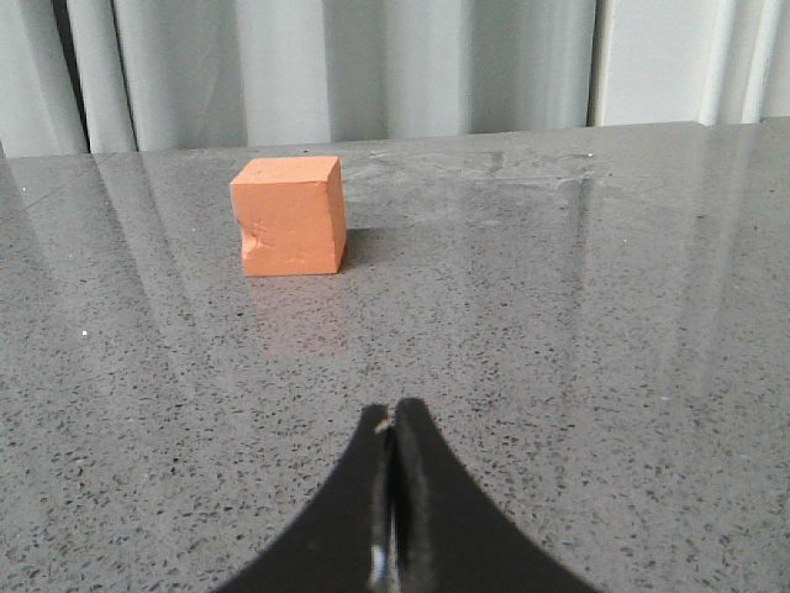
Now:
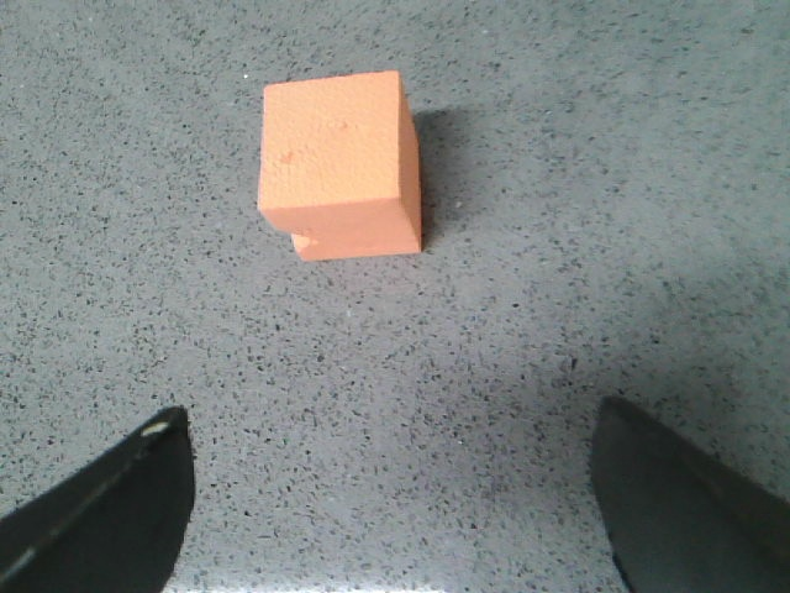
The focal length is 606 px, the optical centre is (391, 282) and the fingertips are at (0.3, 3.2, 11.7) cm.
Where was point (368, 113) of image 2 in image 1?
[314, 163]
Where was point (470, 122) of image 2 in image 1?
[385, 232]
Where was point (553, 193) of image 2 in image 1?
[436, 254]
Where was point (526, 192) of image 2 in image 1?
[418, 253]
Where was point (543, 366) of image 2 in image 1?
[419, 315]
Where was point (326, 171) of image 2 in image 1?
[281, 175]
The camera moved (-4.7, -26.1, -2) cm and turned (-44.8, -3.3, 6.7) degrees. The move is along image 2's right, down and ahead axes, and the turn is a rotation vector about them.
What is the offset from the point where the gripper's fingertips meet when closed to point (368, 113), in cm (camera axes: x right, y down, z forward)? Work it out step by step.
Same point in image 1: (314, 163)
Lens distortion: small
With the camera's turn undone = (314, 163) rotated by (44.8, 3.3, -6.7) degrees = (243, -584)
Shift in y = -584 - 113 = -697 px
Pixels from centre = -584 - 282 = -866 px
Depth = (focal length * move down - pixels from centre * move ahead) / shift = (606 * (-26.1) - (-866) * (-2)) / (-697) = (-15816.6 - 1732) / (-697) = -17548.6 / (-697) = 25.2 cm
Right of the camera = (x - centre x) * depth / focal length = (368 - 391) * 25.2 / 606 = -1.0 cm
Down from the camera = (y - centre y) * depth / focal length = (113 - 282) * 25.2 / 606 = -7.0 cm
Offset = (right, down, depth) - fingertips = (-1.0, -7.0, 25.2) - (0.3, 3.2, 11.7) = (-1.3, -10.2, 13.5) cm
Between the fingers? no
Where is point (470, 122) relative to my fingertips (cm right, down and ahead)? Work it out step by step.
Same point in image 1: (385, 232)
Lens distortion: small
With the camera's turn undone = (385, 232) rotated by (44.8, 3.3, -6.7) degrees = (380, -428)
Shift in y = -428 - 122 = -550 px
Pixels from centre = -428 - 282 = -710 px
Depth = (focal length * move down - pixels from centre * move ahead) / shift = (606 * (-26.1) - (-710) * (-2)) / (-550) = (-15816.6 - 1420) / (-550) = -17236.6 / (-550) = 31.3 cm
Right of the camera = (x - centre x) * depth / focal length = (470 - 391) * 31.3 / 606 = 4.1 cm
Down from the camera = (y - centre y) * depth / focal length = (122 - 282) * 31.3 / 606 = -8.3 cm
Offset = (right, down, depth) - fingertips = (4.1, -8.3, 31.3) - (0.3, 3.2, 11.7) = (3.8, -11.5, 19.6) cm
Between the fingers? no
